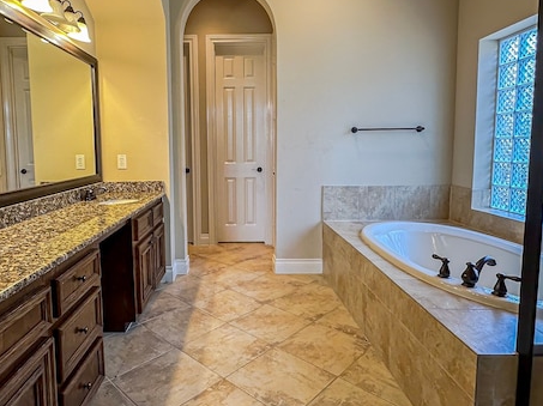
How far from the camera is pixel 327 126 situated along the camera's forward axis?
10.6 ft

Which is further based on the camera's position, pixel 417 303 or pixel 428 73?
pixel 428 73

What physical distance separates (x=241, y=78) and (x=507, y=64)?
2490 millimetres

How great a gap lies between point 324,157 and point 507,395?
2.19m

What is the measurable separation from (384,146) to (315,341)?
183 centimetres

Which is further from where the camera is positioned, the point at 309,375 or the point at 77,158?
the point at 77,158

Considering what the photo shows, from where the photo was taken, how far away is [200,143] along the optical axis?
4137 mm

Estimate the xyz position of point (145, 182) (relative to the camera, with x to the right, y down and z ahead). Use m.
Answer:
(-1.06, -0.18, 2.93)

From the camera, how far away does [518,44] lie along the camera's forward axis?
2737mm

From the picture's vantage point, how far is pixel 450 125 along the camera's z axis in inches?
129

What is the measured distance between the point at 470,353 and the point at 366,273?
0.97 m

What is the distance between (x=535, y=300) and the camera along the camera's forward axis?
4.33 feet

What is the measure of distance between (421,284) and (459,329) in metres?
0.43

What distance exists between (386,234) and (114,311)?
2012 mm

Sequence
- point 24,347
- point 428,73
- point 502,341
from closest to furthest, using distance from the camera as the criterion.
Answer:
point 24,347
point 502,341
point 428,73

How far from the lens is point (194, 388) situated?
1.79 m

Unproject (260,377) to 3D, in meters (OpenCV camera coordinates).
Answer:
(-0.06, 0.88, 1.90)

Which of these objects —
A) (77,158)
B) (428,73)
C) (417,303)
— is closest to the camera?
(417,303)

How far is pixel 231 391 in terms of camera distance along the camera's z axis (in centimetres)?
179

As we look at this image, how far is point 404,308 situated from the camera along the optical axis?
1838 millimetres

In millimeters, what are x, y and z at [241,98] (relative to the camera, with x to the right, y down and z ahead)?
(-361, -1226, 4139)

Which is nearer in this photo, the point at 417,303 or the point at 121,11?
the point at 417,303

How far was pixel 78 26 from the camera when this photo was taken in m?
2.23
